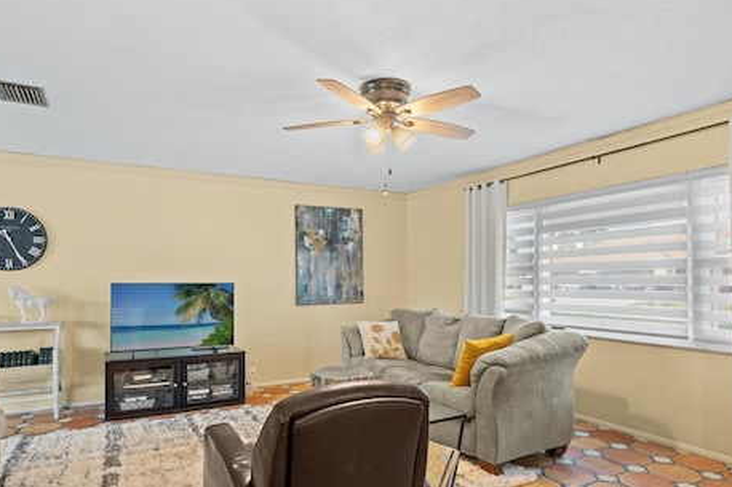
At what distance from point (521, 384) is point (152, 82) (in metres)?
3.00

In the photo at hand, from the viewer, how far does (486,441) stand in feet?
9.52

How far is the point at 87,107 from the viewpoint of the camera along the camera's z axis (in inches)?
129

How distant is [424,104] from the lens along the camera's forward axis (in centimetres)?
260

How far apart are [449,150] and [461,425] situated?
2.47 metres

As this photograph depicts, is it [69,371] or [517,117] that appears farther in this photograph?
[69,371]

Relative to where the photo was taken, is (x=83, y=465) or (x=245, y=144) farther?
(x=245, y=144)

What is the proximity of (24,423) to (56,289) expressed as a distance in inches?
49.1

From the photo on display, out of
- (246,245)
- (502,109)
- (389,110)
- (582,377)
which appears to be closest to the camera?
(389,110)

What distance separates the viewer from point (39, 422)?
12.9 ft

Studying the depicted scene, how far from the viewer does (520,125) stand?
3707 millimetres

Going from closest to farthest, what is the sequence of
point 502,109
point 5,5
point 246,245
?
point 5,5 → point 502,109 → point 246,245

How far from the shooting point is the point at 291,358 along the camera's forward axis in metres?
5.56

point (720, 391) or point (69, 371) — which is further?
point (69, 371)

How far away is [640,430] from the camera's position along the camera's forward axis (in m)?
3.64

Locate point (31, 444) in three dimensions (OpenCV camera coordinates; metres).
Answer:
(-2.50, 1.51, 3.37)

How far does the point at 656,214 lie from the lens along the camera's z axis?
370 centimetres

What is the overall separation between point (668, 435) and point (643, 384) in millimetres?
405

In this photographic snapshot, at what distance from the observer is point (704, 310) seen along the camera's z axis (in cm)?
338

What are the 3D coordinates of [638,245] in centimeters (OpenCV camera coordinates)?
(224, 2, 382)

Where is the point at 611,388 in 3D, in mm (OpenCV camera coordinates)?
(2106, 1255, 3897)

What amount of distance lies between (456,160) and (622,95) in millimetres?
1796

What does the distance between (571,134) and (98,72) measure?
347 cm
